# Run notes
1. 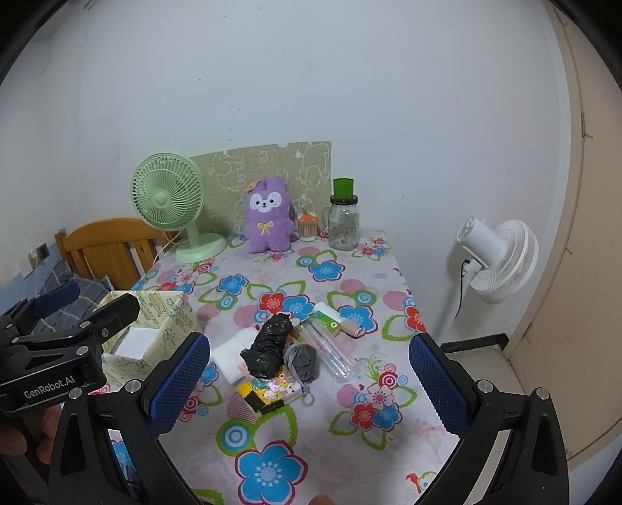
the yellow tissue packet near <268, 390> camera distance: 28.1 cm
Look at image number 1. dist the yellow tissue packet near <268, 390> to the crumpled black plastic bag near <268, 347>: 5.9 cm
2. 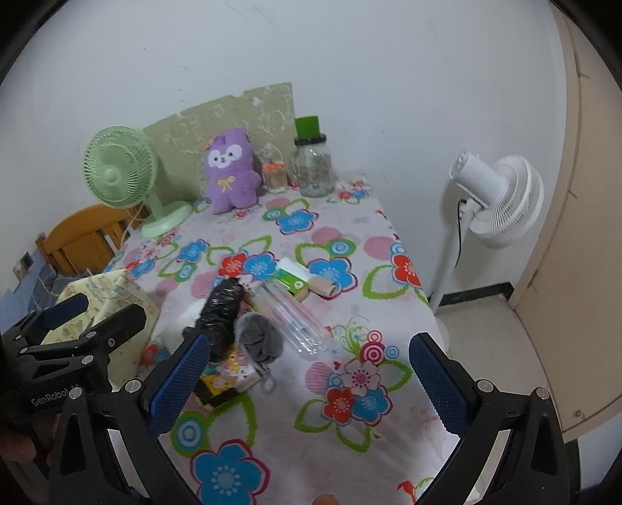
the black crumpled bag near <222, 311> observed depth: 25.8 cm
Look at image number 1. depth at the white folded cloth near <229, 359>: 32.5 cm
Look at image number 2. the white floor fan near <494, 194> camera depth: 46.4 cm
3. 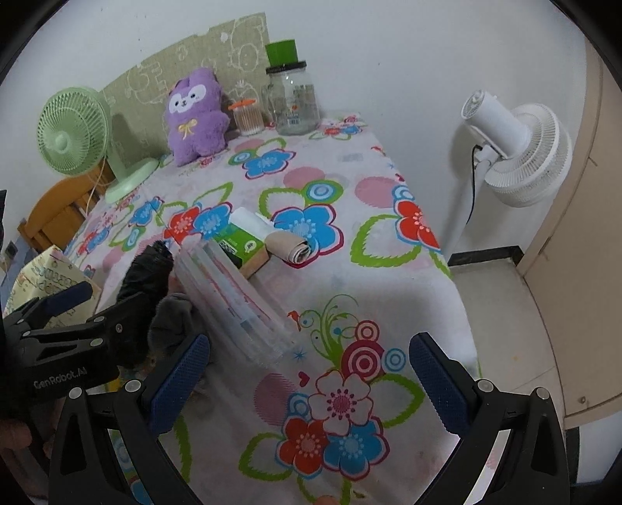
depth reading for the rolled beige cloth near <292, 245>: 19.8 cm
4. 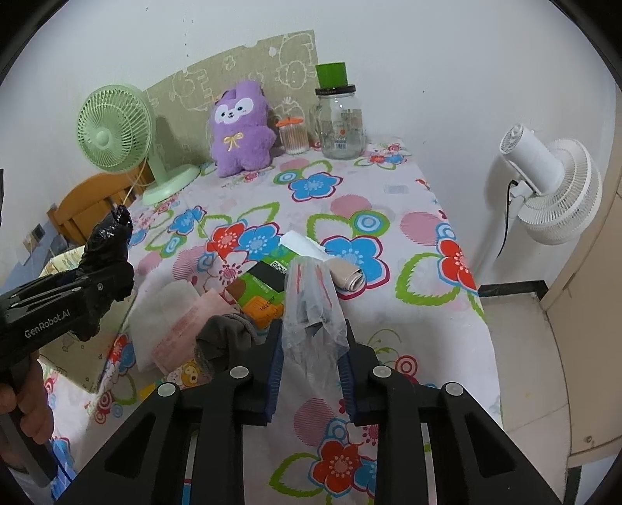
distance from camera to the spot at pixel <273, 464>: 12.2 cm
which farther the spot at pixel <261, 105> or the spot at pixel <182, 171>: The spot at pixel <182, 171>
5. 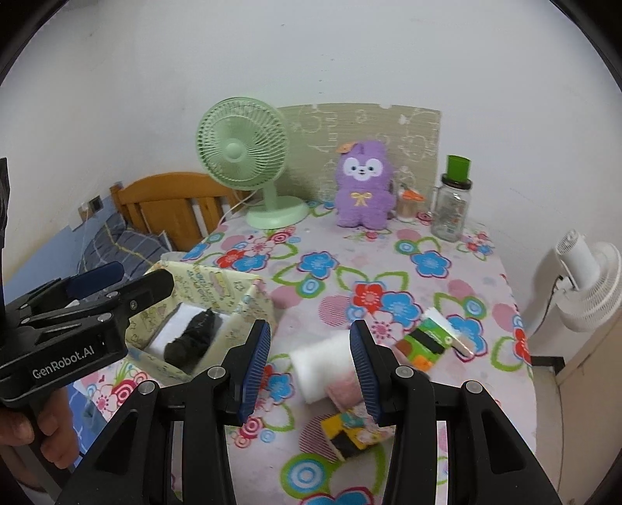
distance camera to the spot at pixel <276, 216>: 58.9 cm
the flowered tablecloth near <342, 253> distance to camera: 47.2 cm
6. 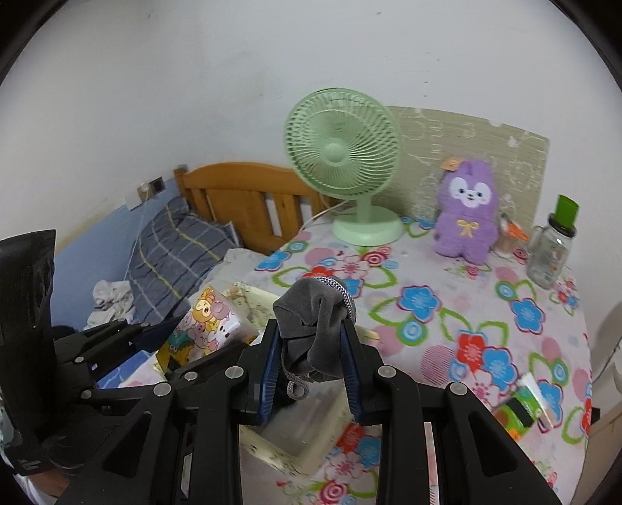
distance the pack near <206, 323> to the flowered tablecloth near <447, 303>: 36.0 cm
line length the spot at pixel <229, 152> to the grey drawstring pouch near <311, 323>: 93.4 cm
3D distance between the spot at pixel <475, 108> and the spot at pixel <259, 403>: 59.3 cm
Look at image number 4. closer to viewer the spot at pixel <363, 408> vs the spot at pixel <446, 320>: The spot at pixel <363, 408>
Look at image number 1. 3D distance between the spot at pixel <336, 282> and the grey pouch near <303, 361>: 24.9 cm
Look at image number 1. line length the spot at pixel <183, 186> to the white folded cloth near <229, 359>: 41.4 cm
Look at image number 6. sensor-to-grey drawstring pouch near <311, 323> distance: 10.8 cm
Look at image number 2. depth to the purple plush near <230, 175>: 51.8 cm
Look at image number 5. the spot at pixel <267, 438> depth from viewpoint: 21.1 cm
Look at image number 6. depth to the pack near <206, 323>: 14.3 cm
